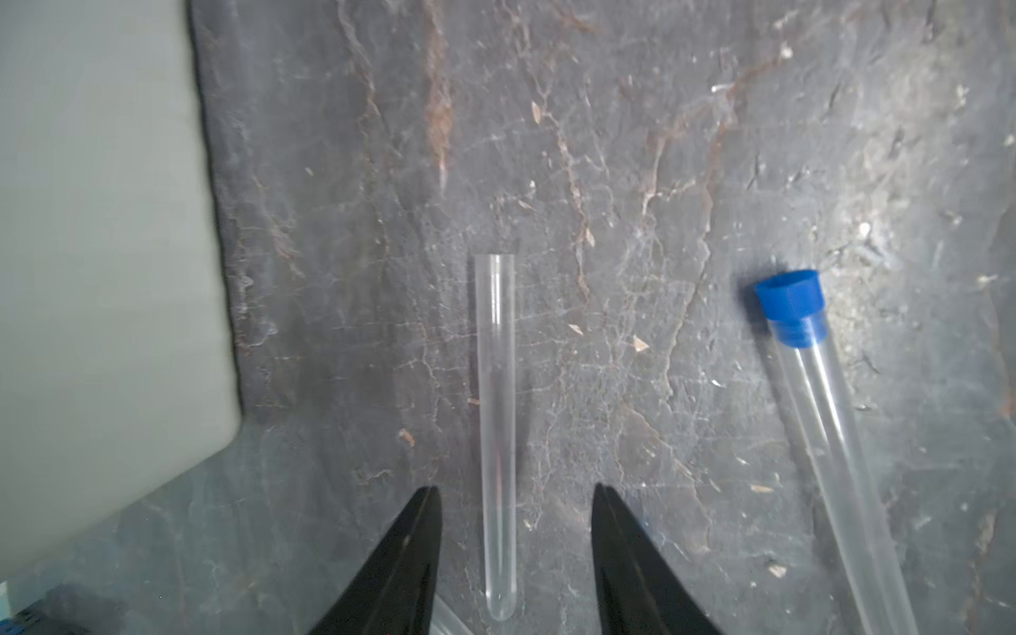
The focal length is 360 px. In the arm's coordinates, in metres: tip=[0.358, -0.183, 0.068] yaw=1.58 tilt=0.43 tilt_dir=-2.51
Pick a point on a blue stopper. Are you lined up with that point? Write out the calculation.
Blue stopper: pixel (791, 298)
Going straight down, the gripper lands at: (548, 422)
Offset right in the picture: about 0.077 m
Offset up in the picture: about 0.050 m
Picture right, in the arm's axes = (cos(yaw), sin(yaw)) = (cos(1.58), sin(1.58)) = (-0.009, 1.000)
Picture up, in the arm's axes = (-sin(yaw), cos(yaw)) = (-1.000, -0.009)
Move = offset right * picture right + offset up * picture up = 0.077 * (-0.009, 1.000) + 0.050 * (-1.000, -0.009) = (-0.051, 0.077) m
Target = tip + move = (0.358, -0.183) + (-0.051, 0.077) = (0.307, -0.106) m
Distance to move = sqrt((-0.051)^2 + 0.077^2) = 0.092 m
Lined up (within 0.02 m)? 0.092 >= 0.02, so no
